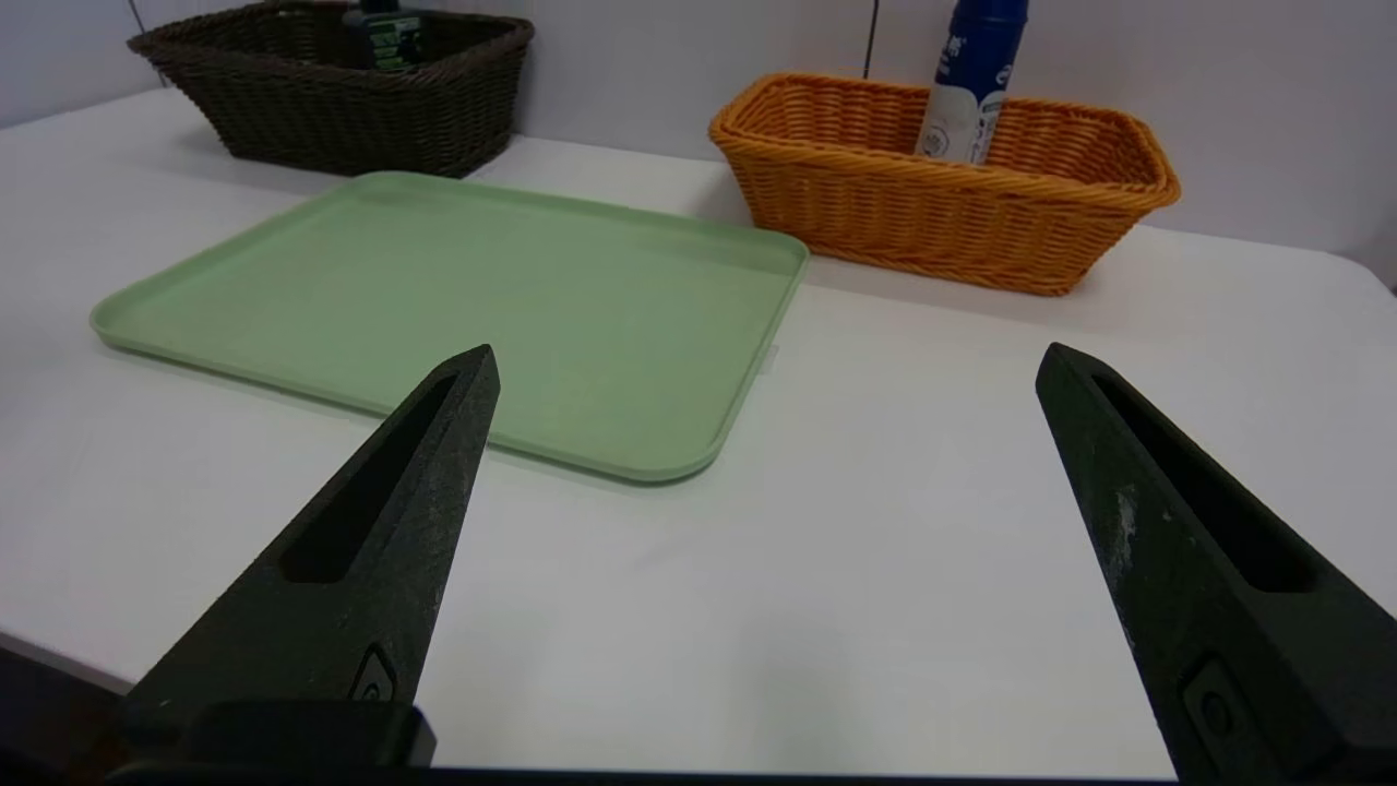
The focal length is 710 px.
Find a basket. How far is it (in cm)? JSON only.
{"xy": [1006, 225], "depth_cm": 44.6}
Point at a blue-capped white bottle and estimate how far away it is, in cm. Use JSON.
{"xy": [957, 118], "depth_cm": 48.1}
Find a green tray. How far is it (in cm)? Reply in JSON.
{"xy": [623, 301], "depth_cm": 45.0}
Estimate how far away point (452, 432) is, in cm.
9.9
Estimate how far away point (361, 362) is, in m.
0.388
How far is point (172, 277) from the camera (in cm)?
44.7
